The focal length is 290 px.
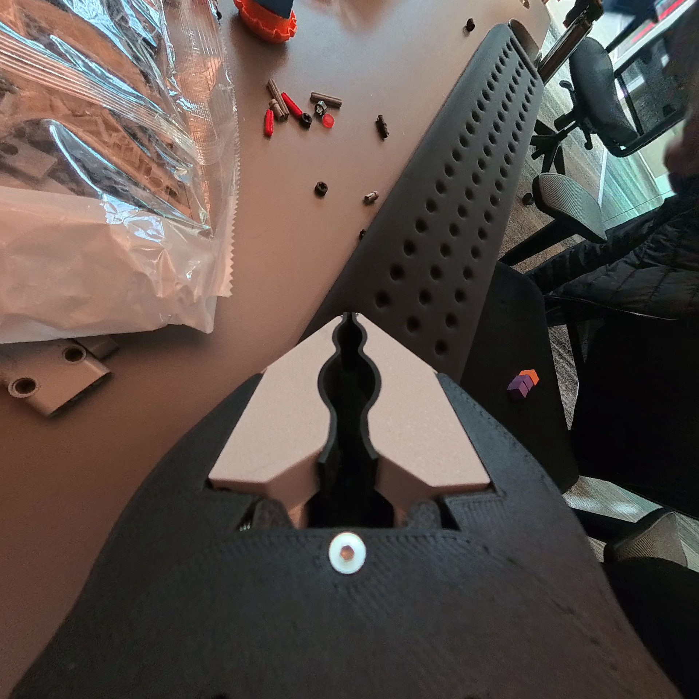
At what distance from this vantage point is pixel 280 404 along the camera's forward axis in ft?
0.276

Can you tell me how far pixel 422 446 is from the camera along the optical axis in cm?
7.2

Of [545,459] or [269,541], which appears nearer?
[269,541]

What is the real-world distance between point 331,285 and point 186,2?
0.175 meters

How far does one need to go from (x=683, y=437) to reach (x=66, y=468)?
0.859 meters

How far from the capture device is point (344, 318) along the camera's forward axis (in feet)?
0.413

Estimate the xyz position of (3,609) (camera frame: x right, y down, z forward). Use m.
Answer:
(-0.108, 0.081, 0.091)

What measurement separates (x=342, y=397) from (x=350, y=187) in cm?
14.6

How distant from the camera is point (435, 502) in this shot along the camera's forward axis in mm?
61

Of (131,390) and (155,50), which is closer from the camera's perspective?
(131,390)

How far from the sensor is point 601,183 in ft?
8.345

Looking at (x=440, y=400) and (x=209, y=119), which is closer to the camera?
(x=440, y=400)

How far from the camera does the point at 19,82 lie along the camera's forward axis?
0.098 m

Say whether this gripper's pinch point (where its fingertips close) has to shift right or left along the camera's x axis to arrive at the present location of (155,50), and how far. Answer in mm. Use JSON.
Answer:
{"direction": "left", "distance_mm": 97}

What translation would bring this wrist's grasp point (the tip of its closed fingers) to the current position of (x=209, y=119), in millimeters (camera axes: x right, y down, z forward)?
(-73, -104, 1)

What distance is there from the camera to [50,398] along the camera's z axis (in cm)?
10.2

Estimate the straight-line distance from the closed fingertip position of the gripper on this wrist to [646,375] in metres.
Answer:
0.755

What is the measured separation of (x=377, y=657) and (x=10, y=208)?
140 millimetres

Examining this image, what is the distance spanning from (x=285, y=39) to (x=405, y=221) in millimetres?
145

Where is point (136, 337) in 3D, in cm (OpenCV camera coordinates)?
(-9.0, -0.5, 12.3)

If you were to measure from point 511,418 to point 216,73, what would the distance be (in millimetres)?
640

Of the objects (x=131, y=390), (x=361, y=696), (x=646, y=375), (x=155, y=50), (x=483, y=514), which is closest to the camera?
(x=361, y=696)

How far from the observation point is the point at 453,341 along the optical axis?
18.4 cm

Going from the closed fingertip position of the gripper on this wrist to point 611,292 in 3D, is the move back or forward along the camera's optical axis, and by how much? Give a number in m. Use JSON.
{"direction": "forward", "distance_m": 0.486}

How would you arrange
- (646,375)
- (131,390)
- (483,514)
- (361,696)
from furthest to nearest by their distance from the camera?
(646,375)
(131,390)
(483,514)
(361,696)

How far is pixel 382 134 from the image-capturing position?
22.4cm

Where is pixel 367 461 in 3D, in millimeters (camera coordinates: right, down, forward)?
(4, 27, 72)
